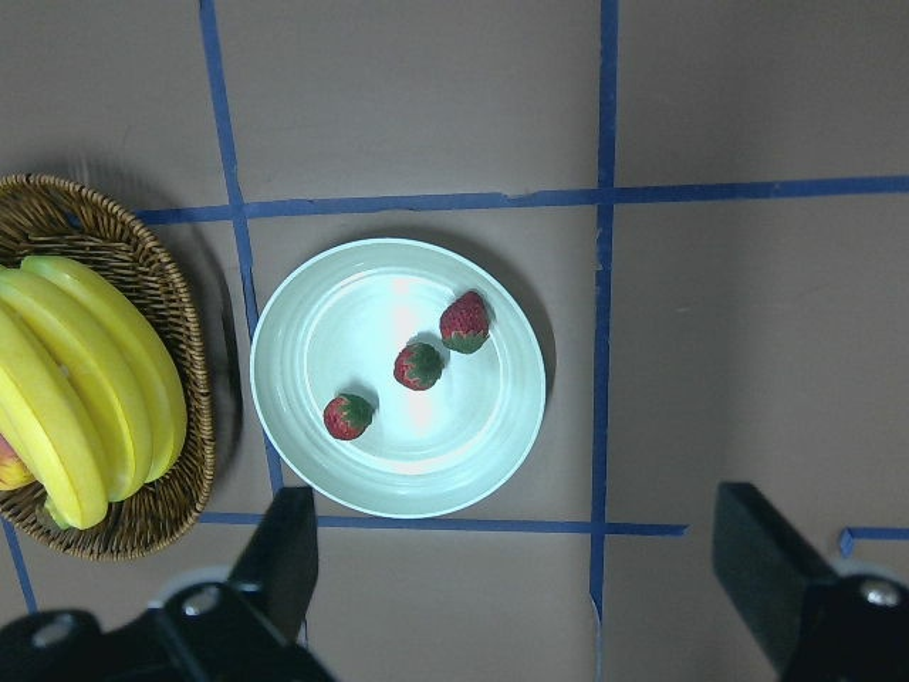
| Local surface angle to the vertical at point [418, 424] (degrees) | 88 |
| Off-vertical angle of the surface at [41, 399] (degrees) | 27 |
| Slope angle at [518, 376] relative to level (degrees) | 24 |
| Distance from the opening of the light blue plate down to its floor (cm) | 2.1 |
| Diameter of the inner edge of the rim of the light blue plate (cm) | 18.9 |
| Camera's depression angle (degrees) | 70 |
